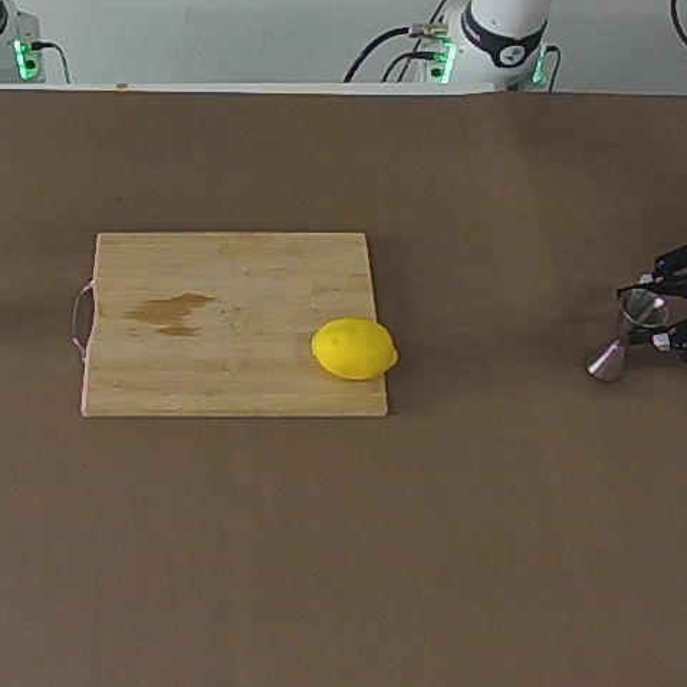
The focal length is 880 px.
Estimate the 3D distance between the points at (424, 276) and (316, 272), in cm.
13.6
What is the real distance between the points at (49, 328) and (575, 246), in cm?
64.8
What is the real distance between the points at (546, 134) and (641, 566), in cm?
58.1
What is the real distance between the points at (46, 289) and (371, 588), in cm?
49.2
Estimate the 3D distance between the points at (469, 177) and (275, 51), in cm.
94.5
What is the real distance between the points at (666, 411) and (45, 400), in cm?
68.0
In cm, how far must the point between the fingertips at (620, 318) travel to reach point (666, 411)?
13.2
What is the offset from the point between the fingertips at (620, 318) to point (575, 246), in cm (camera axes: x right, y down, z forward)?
2.1, -7.7, 16.6
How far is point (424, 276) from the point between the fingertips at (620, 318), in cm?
22.8
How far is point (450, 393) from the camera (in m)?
0.98
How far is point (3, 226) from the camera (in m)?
1.11
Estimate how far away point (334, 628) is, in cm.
82.9
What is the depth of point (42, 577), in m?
0.85
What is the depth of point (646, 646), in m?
0.82
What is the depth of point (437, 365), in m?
0.99
